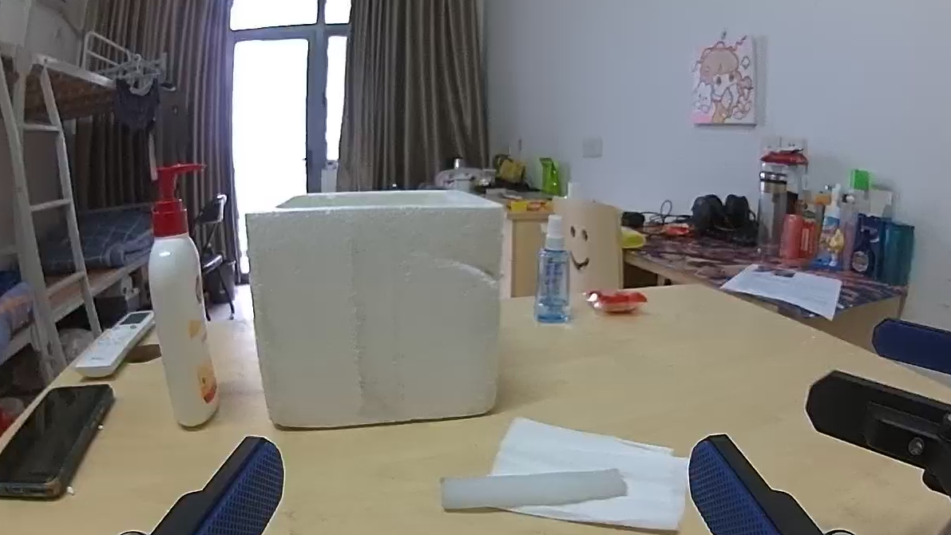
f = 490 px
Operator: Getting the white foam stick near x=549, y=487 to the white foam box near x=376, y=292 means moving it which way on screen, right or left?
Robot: left
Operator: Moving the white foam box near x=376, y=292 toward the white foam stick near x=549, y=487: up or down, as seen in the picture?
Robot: down
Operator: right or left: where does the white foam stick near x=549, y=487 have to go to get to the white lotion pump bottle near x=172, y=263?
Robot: left
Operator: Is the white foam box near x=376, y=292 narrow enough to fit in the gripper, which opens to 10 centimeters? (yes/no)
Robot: no
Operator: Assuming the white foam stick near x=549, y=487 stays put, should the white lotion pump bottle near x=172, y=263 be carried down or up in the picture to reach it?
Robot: down
